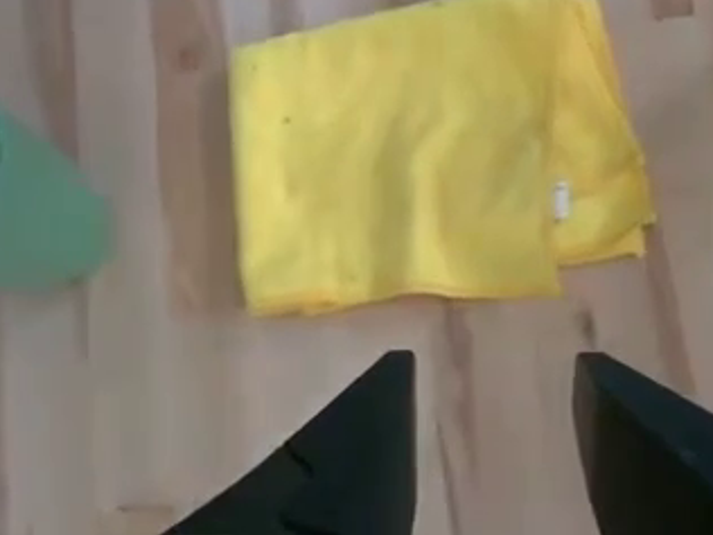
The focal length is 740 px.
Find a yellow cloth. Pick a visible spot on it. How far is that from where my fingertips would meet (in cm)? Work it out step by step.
Where the fingertips would meet: pixel (515, 382), depth ≈ 10.9 cm
Yellow cloth: pixel (425, 111), depth ≈ 39.3 cm
Ahead = object depth - fingertip depth = 39.3 - 10.9 = 28.4 cm
Right of the fingertips ≈ -2.0 cm
Down from the fingertips ≈ -9.7 cm
Straight-line distance = √(ahead² + right² + down²) = √(28.4² + (-2.0)² + (-9.7)²) = 30.1 cm
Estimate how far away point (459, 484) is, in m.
0.368
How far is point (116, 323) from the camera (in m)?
0.391
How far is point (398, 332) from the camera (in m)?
0.385
